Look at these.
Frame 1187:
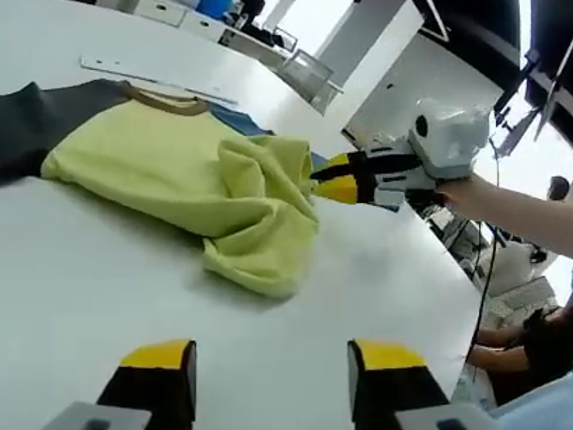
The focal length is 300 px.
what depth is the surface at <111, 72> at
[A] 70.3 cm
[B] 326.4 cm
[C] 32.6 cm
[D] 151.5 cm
C
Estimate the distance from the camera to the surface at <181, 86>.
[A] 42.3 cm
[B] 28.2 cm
A
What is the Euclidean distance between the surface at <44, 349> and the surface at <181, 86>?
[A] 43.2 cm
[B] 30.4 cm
A
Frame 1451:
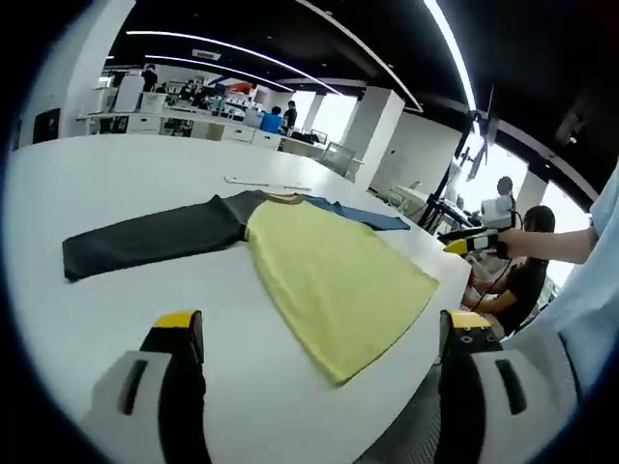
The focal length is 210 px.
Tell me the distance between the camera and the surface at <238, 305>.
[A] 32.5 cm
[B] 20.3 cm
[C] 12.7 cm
B
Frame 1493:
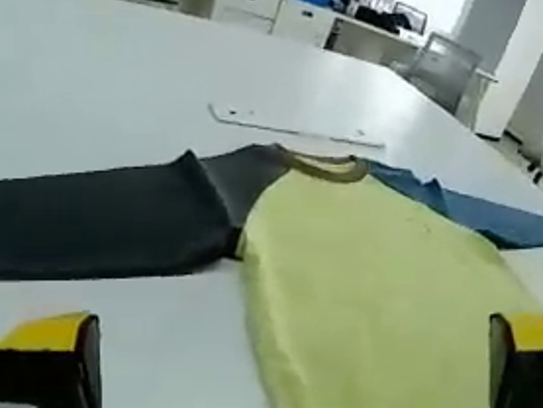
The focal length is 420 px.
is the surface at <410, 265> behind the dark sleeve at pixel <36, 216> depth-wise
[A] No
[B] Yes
B
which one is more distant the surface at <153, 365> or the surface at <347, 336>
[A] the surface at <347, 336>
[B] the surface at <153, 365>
A
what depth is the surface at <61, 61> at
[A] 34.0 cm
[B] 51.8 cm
B
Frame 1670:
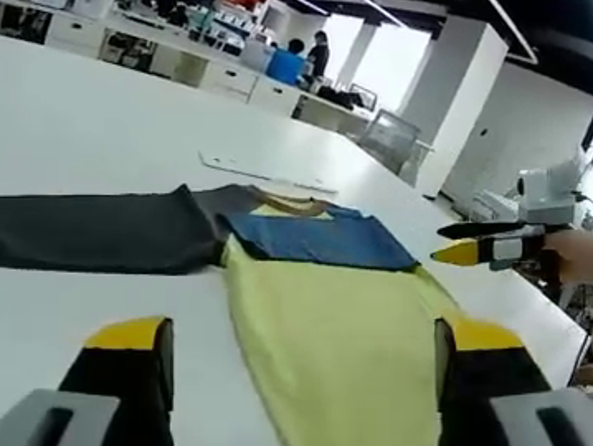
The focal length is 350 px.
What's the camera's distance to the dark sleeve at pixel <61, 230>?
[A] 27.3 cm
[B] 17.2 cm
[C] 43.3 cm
A
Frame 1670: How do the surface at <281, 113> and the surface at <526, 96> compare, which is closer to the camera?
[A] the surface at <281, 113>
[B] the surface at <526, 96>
A
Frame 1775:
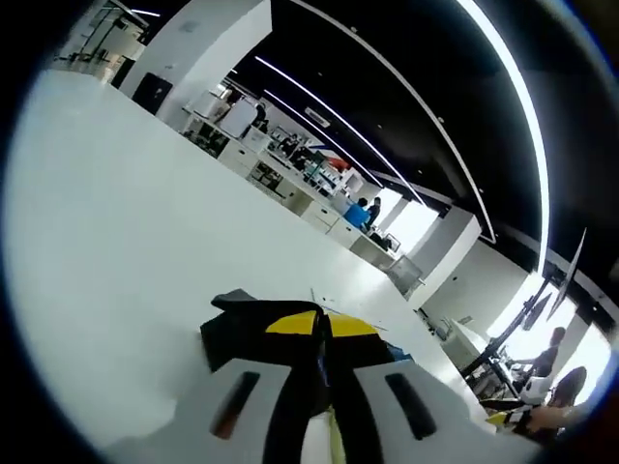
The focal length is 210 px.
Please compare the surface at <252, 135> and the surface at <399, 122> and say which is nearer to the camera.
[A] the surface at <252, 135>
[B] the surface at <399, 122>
A
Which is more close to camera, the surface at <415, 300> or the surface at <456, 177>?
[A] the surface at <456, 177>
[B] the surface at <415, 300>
A
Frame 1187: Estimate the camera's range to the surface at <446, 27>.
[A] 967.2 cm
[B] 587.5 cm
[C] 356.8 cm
C
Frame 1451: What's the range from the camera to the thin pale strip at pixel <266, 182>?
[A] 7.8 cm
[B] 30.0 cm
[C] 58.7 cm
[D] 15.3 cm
C
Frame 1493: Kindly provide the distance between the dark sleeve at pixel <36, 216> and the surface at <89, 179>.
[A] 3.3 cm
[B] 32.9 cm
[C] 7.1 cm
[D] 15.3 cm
C
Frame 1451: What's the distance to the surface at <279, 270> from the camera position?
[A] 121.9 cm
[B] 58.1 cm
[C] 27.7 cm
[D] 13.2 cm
C
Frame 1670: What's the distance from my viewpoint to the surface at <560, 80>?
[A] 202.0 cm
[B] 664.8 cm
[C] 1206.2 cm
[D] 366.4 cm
D
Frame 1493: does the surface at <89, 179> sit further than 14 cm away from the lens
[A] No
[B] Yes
B
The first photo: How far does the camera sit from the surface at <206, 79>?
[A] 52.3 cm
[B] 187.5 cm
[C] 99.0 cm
A
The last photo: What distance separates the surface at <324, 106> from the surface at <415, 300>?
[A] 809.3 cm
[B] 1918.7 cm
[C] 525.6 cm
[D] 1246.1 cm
C
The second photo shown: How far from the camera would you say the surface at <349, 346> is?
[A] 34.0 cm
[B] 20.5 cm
B
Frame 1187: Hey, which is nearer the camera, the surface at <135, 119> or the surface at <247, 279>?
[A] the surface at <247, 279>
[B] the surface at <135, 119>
A
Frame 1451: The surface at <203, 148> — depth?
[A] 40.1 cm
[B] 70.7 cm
B
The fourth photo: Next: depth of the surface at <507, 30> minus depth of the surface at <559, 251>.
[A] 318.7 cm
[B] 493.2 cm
A
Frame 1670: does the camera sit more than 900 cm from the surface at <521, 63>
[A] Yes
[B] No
B
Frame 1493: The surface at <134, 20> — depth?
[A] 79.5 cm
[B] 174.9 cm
A
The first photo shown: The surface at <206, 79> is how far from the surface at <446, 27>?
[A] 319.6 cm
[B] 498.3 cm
B
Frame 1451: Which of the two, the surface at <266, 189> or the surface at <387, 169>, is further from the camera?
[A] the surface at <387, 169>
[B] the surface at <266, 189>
A
